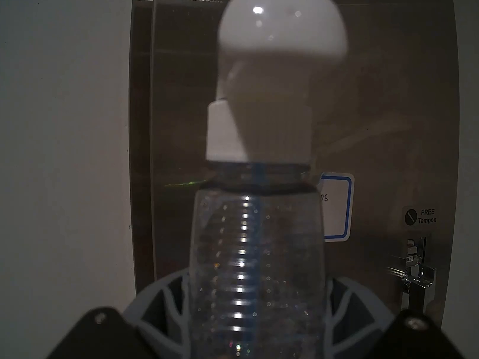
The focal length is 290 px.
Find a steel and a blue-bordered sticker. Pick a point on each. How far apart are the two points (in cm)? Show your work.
Steel: at (385, 110), depth: about 25.0 cm
Blue-bordered sticker: at (335, 185), depth: about 24.0 cm
Difference in the image plane: about 8.3 cm
Depth difference = 25.0 - 24.0 = 1.0 cm
Straight-line distance = sqrt(difference in the image plane^2 + depth difference^2) = sqrt(8.3^2 + 1.0^2) = 8.4 cm
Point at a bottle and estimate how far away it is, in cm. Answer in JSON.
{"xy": [256, 254], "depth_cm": 7.8}
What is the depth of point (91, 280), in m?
0.230
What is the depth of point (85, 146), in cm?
22.1
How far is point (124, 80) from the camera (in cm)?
22.6
